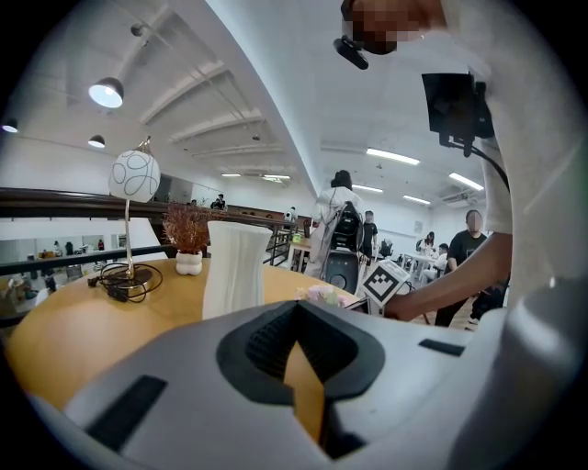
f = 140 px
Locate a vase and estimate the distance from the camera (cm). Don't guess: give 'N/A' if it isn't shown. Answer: [234, 267], 14 centimeters
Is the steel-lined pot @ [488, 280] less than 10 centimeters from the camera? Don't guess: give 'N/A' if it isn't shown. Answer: N/A
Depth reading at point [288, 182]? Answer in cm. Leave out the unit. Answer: 564
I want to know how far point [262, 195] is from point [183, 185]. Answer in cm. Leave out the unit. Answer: 355
